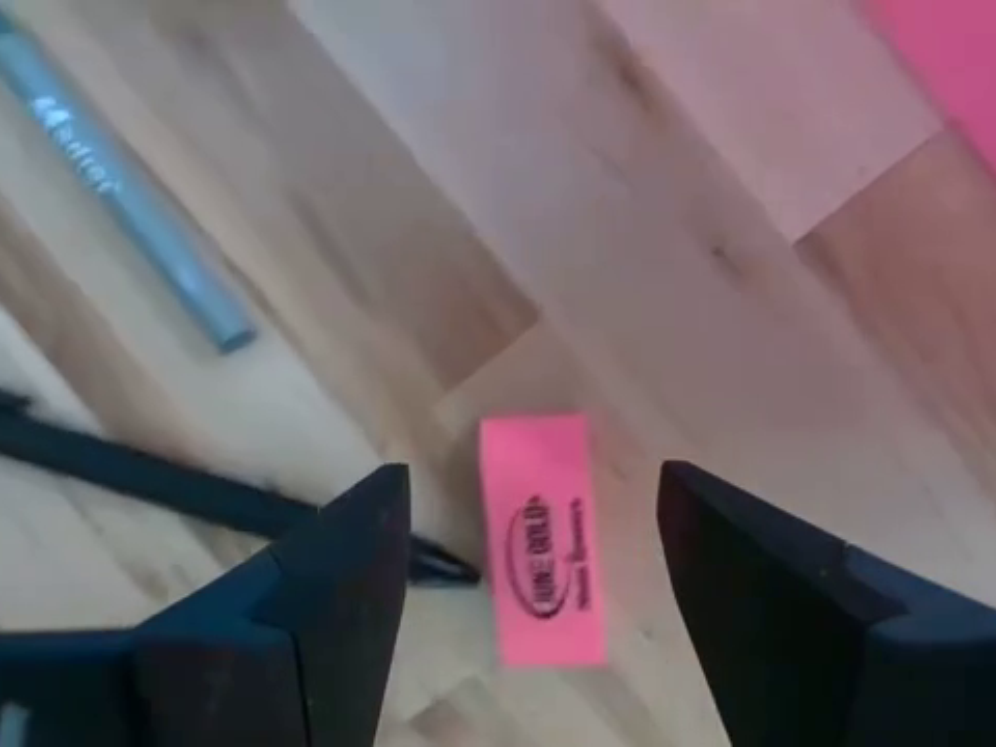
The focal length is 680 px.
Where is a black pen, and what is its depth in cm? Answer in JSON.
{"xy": [115, 467], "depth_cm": 13.8}
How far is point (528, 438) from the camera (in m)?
0.132
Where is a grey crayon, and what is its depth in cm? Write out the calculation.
Pixel: (104, 177)
Endpoints: (86, 186), (127, 154)
Size in pixels = √((127 - 86)² + (186 - 154)²) = 52 px
Real size ≈ 1.0 cm
Distance = focal length · real size / size in pixels = 680 · 1.0 / 52 = 13.1 cm
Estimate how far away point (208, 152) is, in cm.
13.0
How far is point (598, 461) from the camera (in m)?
0.133
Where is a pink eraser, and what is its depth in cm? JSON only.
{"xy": [538, 542], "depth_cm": 13.3}
